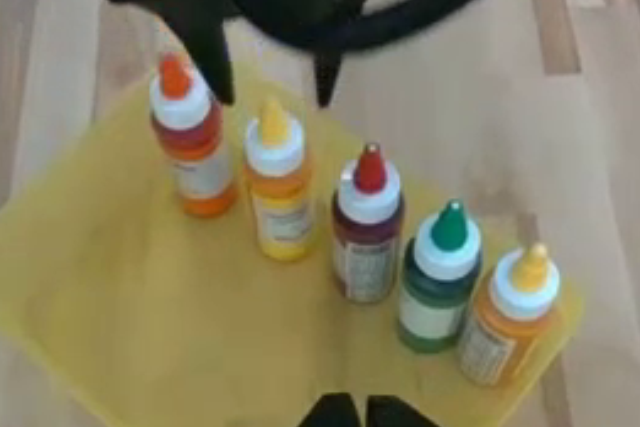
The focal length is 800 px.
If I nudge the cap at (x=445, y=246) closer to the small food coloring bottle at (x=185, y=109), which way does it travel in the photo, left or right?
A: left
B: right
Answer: A
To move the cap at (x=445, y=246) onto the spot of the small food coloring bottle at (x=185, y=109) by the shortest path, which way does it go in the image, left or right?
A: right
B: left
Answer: B
